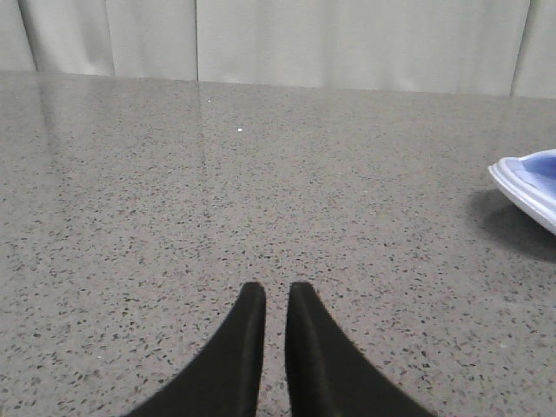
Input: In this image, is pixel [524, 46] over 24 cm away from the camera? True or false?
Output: True
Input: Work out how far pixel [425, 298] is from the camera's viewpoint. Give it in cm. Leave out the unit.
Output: 22.5
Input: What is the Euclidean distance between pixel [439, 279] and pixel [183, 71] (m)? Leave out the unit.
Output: 0.476
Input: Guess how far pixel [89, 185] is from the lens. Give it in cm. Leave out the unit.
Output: 32.0
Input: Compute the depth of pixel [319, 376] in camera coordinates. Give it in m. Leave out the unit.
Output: 0.072
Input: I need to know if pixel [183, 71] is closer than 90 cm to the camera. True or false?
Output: True
